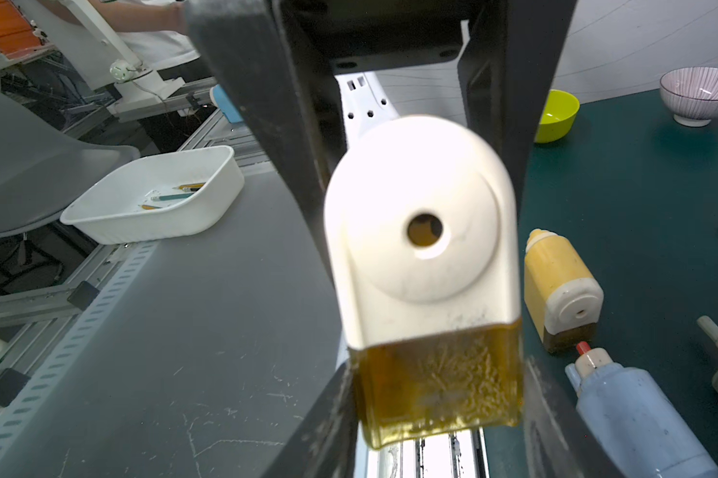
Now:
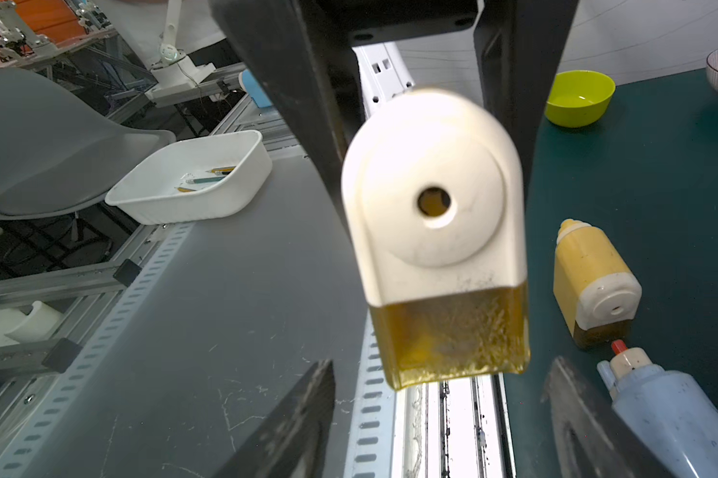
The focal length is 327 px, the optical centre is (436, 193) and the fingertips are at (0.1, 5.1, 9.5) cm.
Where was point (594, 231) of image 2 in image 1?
[560, 240]
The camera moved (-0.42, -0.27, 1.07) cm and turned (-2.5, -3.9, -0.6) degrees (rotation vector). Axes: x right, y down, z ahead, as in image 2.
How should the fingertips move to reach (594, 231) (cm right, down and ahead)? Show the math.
In image 1: (560, 240)
Lens distortion: small
Without the rotation = (560, 240) rotated by (2.5, 3.9, 0.6) degrees = (585, 228)
Disparity in x = 585 - 594 = -9 px, too small to triangulate
Depth by eye ≈ 28.5 cm
Right of the camera = (x - centre x) · depth / focal length = (594 - 436) · 28.5 / 327 = 13.8 cm
Down from the camera = (y - centre y) · depth / focal length = (231 - 193) · 28.5 / 327 = 3.3 cm
From the fingertips = (right, down, depth) - fingertips = (13.8, 3.3, 28.5) - (0.1, 5.1, 9.5) = (13.7, -1.8, 19.0) cm
Would closing now pinch that exact spot? no
